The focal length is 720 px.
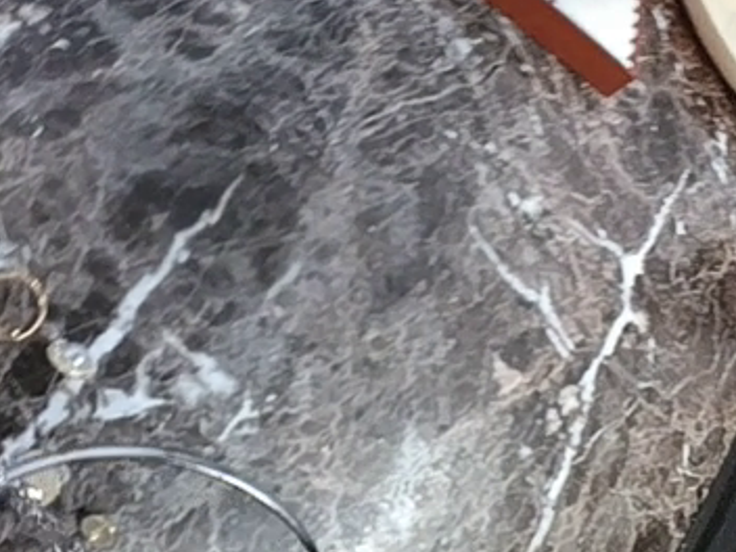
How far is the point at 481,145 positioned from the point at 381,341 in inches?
4.18

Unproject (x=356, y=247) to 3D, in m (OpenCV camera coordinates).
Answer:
(-0.004, -0.010, 0.256)

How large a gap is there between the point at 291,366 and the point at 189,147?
8.1cm

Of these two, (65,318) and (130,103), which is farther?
(130,103)

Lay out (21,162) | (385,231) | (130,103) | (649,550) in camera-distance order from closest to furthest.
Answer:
(21,162) < (130,103) < (385,231) < (649,550)

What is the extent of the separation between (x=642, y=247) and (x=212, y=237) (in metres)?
0.220

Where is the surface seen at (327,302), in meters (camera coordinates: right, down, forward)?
(-0.014, 0.009, 0.243)

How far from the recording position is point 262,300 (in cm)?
23.1

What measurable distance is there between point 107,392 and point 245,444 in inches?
1.77

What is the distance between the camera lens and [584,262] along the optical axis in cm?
31.6

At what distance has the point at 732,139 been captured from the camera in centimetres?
43.6

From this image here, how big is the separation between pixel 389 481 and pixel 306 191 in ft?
0.343

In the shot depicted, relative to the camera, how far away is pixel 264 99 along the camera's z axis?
0.836 feet

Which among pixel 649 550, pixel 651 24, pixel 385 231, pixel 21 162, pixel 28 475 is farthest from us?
pixel 651 24

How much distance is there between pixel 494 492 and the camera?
0.836 ft

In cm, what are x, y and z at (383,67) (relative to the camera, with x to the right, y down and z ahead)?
(0.7, -8.6, 29.0)

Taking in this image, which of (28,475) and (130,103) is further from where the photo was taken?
(130,103)

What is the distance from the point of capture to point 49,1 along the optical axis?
22.1 cm

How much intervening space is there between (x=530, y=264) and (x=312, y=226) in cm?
10.1

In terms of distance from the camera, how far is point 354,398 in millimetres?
237

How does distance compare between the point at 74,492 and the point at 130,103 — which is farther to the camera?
the point at 130,103

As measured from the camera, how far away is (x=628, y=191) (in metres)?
0.351

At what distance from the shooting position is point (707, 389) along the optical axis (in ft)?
1.109
